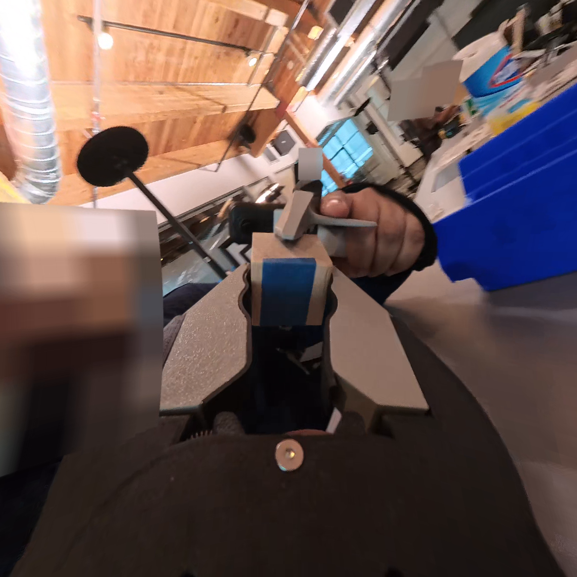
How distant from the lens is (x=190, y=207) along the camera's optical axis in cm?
418.9

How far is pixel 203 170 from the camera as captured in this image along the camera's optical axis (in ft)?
15.177

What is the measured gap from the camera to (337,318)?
3.61 inches

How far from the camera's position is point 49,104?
1623 millimetres

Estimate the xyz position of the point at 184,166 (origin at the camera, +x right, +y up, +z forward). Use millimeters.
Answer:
(-1845, 2171, 4302)

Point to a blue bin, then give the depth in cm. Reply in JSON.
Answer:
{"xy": [515, 203], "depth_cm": 19.2}

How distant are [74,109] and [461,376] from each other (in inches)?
137.34

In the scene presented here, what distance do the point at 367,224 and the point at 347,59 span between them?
6.407 metres

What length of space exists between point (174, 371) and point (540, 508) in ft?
0.618

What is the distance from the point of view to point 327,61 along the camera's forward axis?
3.793m

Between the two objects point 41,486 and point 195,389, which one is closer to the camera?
point 195,389

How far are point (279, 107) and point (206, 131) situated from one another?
144.2 cm

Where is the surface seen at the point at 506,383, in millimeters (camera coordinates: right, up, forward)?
(159, -70, 177)

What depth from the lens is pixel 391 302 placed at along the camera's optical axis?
0.387 m

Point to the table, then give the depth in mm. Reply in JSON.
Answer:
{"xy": [468, 343], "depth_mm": 227}

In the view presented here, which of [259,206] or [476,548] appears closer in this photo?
[476,548]

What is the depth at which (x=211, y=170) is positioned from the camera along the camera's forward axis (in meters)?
4.726

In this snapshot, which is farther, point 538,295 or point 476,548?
point 538,295

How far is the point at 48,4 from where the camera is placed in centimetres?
183.4
